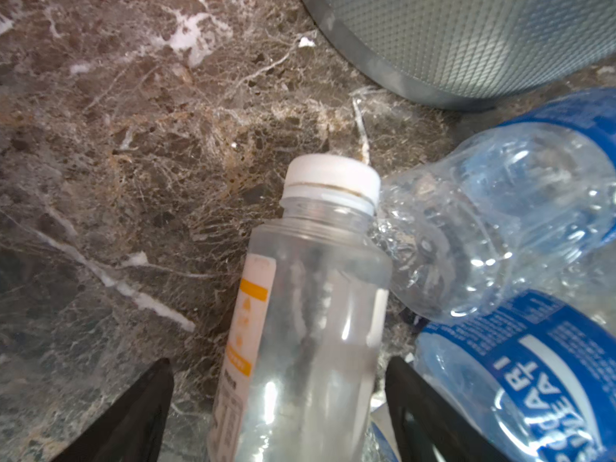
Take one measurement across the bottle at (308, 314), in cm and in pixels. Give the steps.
Real size ≈ 5.1 cm
Edge pixels: (236, 301), (382, 328)
Size in pixels = √((382 - 236)² + (328 - 301)²) = 148 px
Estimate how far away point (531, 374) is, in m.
0.090
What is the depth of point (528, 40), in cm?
10.4
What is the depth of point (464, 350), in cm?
10.2
